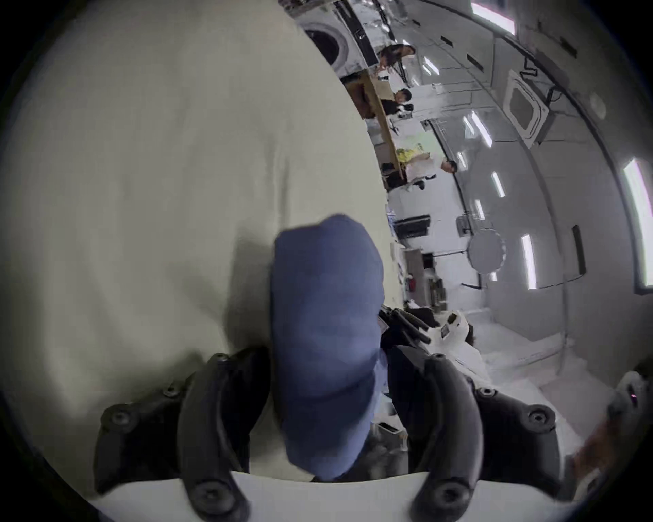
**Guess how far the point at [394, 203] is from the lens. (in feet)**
approximately 16 ft

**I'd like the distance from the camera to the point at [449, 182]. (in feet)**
approximately 16 ft

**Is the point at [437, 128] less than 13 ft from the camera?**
no

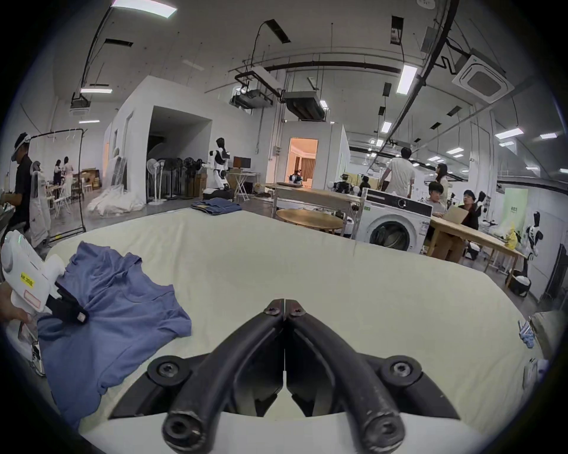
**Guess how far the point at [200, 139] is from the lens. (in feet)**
approximately 14 ft

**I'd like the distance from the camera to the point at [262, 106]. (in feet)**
approximately 17 ft

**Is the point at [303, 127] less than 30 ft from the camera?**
yes

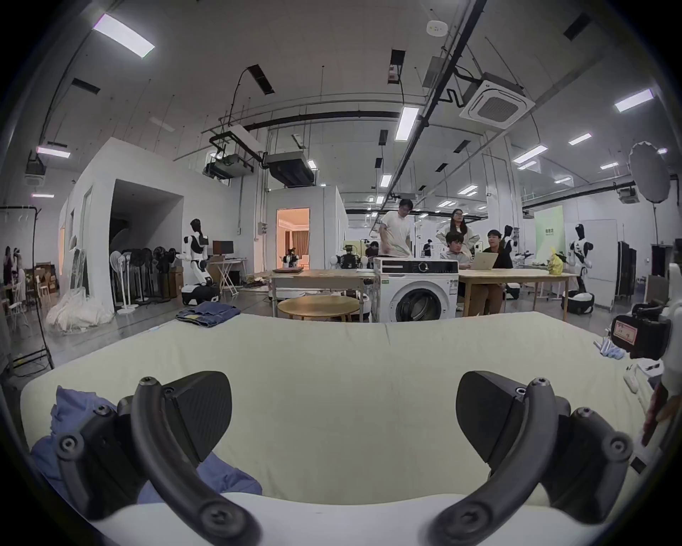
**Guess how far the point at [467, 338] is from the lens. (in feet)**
approximately 2 ft

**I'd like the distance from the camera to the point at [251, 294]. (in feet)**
approximately 14 ft

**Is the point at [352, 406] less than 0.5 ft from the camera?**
no

